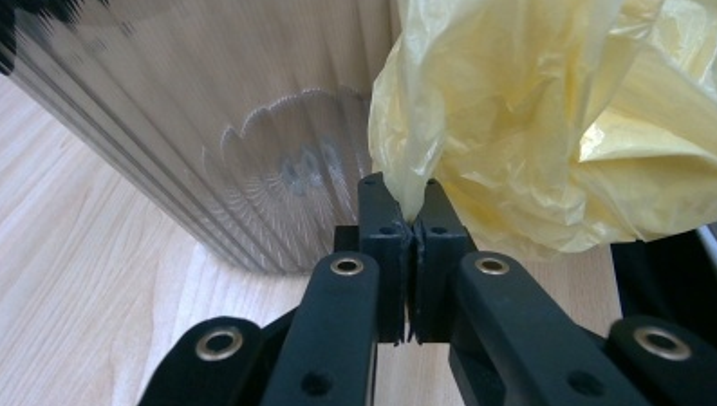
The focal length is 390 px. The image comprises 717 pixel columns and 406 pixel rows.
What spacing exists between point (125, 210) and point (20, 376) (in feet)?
0.36

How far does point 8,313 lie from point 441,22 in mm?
303

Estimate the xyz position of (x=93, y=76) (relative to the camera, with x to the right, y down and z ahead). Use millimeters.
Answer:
(-83, -39, 123)

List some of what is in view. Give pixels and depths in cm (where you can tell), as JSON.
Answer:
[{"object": "bag", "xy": [542, 119]}, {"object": "basket wall", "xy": [215, 138], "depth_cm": 14.4}]

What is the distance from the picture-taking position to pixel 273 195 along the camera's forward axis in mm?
169

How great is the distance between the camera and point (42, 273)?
25.8cm

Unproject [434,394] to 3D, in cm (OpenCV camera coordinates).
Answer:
(3.4, 8.7, 17.7)

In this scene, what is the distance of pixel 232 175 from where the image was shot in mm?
158

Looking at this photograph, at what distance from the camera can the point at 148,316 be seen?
0.22m

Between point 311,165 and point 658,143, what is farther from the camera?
point 311,165

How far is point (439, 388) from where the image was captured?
0.18 metres

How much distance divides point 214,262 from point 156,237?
0.171 ft

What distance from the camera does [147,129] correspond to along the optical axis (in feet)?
0.46

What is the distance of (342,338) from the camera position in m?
0.06

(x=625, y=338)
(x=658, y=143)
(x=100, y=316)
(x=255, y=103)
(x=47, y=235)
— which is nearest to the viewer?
(x=625, y=338)

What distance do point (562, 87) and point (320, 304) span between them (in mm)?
79

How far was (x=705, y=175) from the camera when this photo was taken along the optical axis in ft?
0.33

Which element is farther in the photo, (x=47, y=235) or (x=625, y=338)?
(x=47, y=235)
